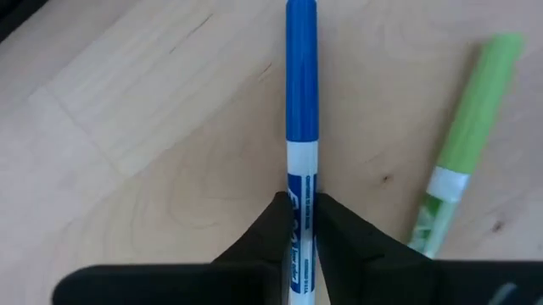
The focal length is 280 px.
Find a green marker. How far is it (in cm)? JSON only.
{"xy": [502, 50], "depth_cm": 7.9}
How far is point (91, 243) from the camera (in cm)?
9.7
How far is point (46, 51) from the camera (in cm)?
7.9
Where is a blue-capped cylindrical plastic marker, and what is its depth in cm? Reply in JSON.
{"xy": [302, 76], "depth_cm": 8.0}
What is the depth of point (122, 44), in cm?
7.8
